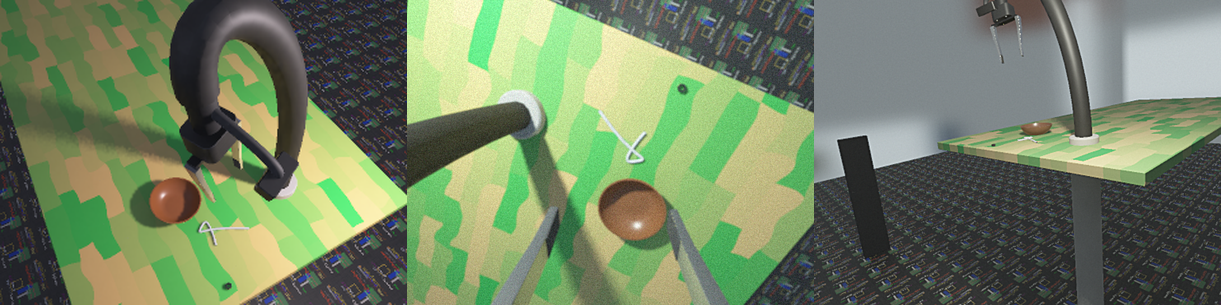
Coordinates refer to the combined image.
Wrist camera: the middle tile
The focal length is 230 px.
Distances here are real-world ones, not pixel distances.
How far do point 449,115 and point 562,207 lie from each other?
283 mm

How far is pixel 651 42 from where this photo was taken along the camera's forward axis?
1.193 meters

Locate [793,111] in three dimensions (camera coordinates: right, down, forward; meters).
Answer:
(0.284, -0.064, 0.347)

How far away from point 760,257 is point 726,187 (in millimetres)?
157

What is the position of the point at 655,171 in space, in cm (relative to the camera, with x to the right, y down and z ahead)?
(8.3, 3.5, 42.0)

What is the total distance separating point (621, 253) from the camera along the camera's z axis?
1.601ft

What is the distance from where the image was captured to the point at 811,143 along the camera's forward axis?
1.164 feet

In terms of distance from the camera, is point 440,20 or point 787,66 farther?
point 787,66

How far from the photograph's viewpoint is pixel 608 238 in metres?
0.484

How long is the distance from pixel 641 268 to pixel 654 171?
0.730ft

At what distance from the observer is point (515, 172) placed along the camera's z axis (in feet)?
1.578

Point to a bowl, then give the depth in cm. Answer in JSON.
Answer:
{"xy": [632, 209], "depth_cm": 44.8}

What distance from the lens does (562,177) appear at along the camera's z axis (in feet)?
1.516

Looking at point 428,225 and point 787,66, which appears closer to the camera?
point 428,225

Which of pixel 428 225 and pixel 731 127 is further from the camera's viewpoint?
pixel 428 225

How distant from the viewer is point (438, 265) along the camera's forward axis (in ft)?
2.012

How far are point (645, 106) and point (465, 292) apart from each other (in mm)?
673

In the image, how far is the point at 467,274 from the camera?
600 millimetres
